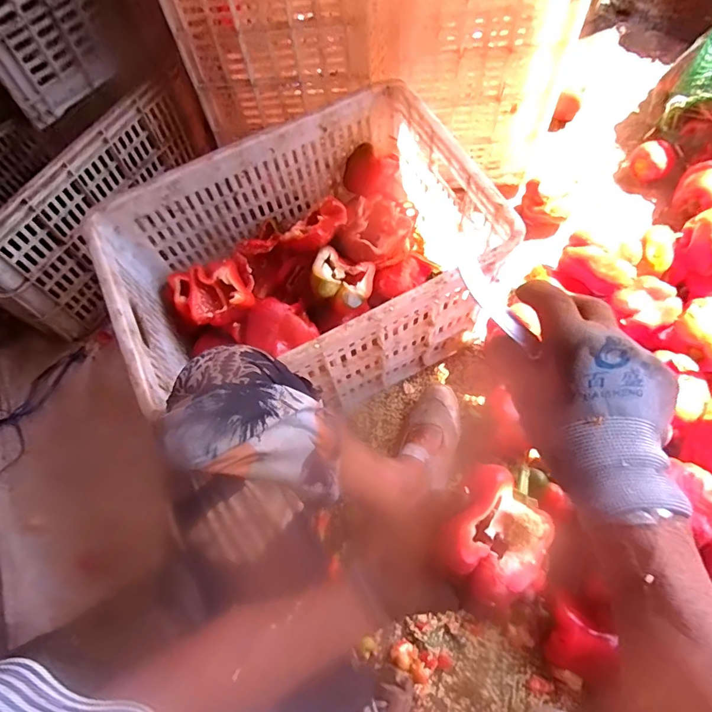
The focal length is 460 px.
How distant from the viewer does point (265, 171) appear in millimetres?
733

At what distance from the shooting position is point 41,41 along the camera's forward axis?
65.8cm

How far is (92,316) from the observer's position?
91.5 cm

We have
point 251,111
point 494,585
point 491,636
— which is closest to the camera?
point 494,585

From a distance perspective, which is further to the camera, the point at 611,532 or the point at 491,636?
the point at 491,636

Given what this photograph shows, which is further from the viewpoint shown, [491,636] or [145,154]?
[145,154]

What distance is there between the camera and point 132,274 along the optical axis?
0.724 metres

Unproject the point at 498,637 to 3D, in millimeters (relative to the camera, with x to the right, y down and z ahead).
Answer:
(208, 410, 674)

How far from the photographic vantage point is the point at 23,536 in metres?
0.807

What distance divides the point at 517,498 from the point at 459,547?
0.072 meters

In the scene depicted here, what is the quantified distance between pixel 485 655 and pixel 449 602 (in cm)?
32.8

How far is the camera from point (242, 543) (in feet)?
1.345

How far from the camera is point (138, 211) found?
0.680 m

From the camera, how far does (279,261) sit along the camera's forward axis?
2.593 feet

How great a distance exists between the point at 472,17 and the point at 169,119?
21.60 inches

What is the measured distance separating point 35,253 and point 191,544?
61.5cm

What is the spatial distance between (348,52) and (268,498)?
0.652m

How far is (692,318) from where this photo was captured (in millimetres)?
728

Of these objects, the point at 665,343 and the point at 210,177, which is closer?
the point at 210,177

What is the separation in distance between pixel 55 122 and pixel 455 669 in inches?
40.73

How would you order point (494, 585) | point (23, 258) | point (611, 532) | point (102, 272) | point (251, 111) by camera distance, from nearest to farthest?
1. point (611, 532)
2. point (494, 585)
3. point (102, 272)
4. point (23, 258)
5. point (251, 111)

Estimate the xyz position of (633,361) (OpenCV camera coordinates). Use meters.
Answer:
(0.158, 0.003, 0.265)

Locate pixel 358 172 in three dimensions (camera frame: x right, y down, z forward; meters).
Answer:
(0.004, -0.314, 0.792)
